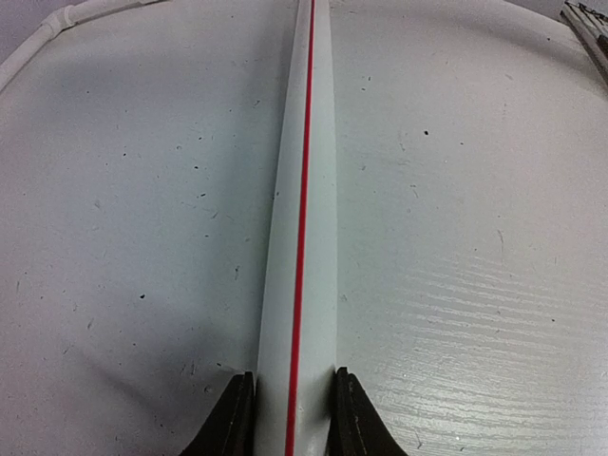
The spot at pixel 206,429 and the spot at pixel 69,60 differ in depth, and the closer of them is the spot at pixel 206,429.
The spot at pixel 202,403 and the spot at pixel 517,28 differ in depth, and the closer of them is the spot at pixel 202,403.
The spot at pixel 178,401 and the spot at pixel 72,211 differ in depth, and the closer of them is the spot at pixel 178,401.
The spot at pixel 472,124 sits 157 millimeters from the camera.
